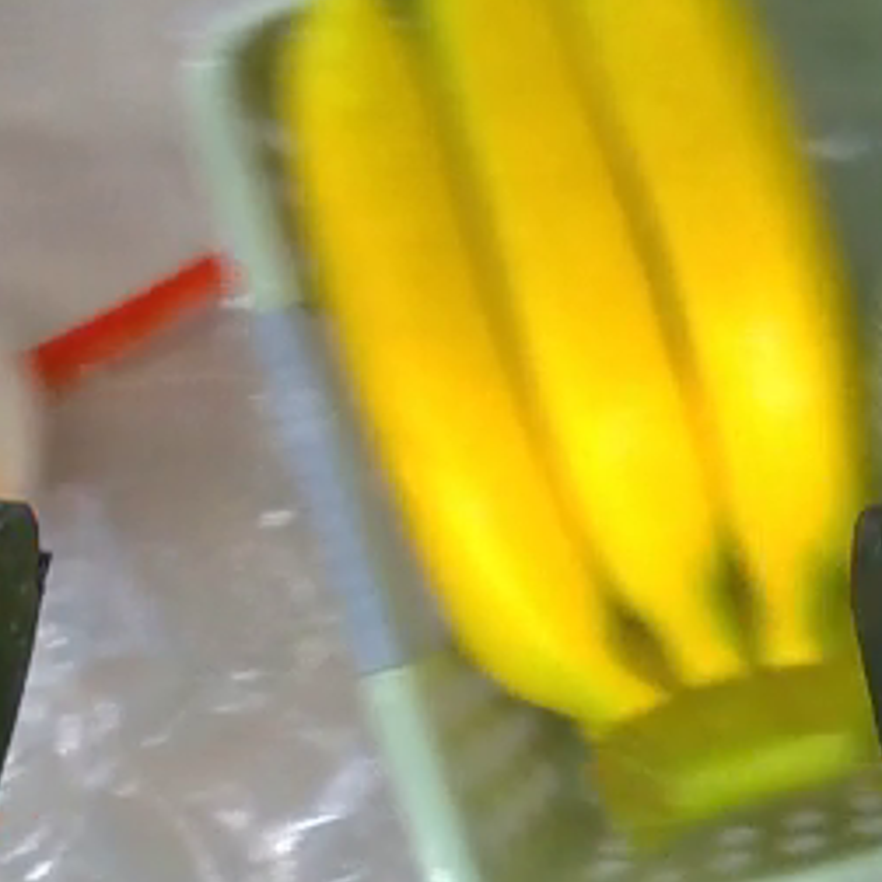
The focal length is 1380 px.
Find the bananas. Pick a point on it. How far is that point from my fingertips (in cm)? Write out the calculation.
Where the fingertips would meet: pixel (443, 535), depth ≈ 15.0 cm
Bananas: pixel (554, 267), depth ≈ 27.0 cm
Ahead = object depth - fingertip depth = 27.0 - 15.0 = 12.0 cm
Right of the fingertips ≈ 2.1 cm
Down from the fingertips ≈ -4.0 cm
Total distance = √(ahead² + right² + down²) = √(12.0² + 2.1² + (-4.0)²) = 12.8 cm
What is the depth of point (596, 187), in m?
0.270
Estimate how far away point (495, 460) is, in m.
0.273
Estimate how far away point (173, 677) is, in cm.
38.7
